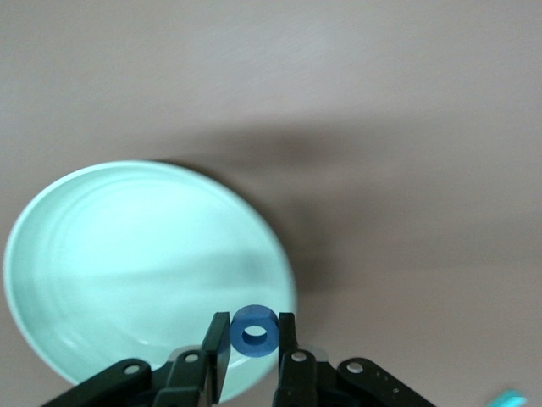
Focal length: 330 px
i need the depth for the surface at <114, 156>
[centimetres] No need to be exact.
Roughly 22 cm from the viewpoint.
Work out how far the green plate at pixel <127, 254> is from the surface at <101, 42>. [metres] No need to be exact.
0.14 m
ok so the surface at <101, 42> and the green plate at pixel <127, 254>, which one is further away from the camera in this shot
The green plate at pixel <127, 254> lies farther out.
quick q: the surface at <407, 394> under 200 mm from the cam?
Yes
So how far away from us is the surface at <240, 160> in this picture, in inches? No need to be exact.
Approximately 9 in.
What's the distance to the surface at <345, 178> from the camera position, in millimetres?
Its depth is about 225 mm.
